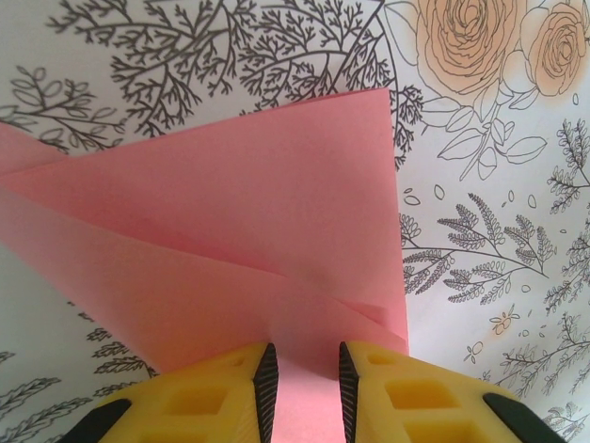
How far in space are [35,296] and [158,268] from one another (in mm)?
21

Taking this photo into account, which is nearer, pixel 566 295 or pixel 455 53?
pixel 455 53

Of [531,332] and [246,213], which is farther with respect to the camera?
[531,332]

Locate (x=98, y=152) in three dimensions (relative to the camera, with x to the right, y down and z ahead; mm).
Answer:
(-34, -12, 64)

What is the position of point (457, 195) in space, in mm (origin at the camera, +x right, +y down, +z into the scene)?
(49, -8, 109)

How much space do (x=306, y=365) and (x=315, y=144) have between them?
0.191 feet

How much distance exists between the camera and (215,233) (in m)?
0.077

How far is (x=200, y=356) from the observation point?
0.084 metres

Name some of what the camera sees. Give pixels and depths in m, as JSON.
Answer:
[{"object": "paper", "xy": [259, 203], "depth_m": 0.079}]

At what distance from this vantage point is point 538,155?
0.400 feet

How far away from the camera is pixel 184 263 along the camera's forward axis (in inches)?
2.98

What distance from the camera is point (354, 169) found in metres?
0.088

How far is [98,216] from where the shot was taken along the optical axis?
0.066 m

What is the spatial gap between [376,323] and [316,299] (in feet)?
0.082

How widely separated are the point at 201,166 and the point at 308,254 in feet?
0.108

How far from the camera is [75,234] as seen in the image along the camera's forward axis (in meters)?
0.065

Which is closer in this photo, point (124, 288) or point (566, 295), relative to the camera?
point (124, 288)

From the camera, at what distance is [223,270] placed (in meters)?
0.080
